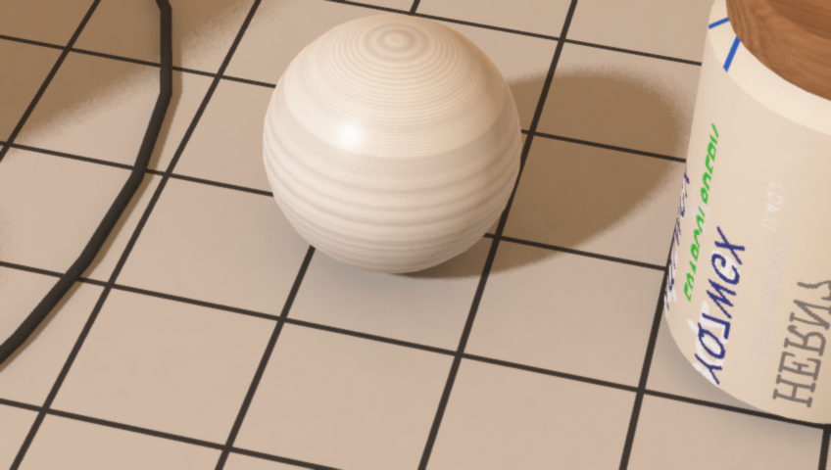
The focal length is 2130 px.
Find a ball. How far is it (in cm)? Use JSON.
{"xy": [392, 143], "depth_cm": 51.7}
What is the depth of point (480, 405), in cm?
52.8
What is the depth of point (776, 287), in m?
0.497
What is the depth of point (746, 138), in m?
0.480
